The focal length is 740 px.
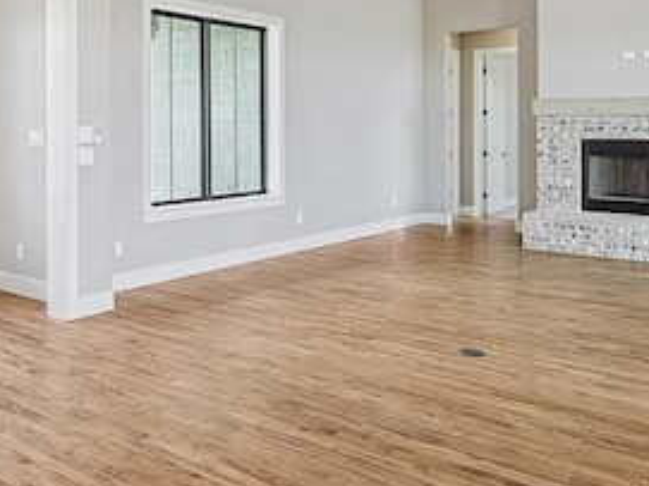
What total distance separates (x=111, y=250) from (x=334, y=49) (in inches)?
159

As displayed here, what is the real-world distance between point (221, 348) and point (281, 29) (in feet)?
13.3

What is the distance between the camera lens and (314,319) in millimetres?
5334

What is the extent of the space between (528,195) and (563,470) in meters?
6.68

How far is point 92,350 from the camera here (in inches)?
177

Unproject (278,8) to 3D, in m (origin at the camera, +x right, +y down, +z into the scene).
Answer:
(-0.48, -2.44, 7.43)

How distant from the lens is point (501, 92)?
11670 mm

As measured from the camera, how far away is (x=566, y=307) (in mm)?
5793

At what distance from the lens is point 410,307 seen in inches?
225

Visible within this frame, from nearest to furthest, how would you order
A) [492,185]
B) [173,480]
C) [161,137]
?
[173,480] < [161,137] < [492,185]

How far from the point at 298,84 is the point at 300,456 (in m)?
5.32

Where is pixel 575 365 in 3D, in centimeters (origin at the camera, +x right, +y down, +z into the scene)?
(138, 65, 445)

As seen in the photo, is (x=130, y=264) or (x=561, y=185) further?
(x=561, y=185)

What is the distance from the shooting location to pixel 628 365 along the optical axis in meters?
4.48

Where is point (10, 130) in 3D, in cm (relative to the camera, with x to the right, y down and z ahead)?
(-262, -93, 586)

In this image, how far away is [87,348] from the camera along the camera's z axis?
4.54m

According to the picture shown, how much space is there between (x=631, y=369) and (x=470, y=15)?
6.46m

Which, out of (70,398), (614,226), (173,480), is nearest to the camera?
(173,480)

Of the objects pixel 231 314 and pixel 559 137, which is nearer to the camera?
pixel 231 314

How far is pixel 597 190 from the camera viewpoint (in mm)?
8262

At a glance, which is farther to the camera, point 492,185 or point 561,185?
point 492,185

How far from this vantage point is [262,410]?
3.65m

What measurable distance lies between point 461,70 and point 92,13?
6860 mm
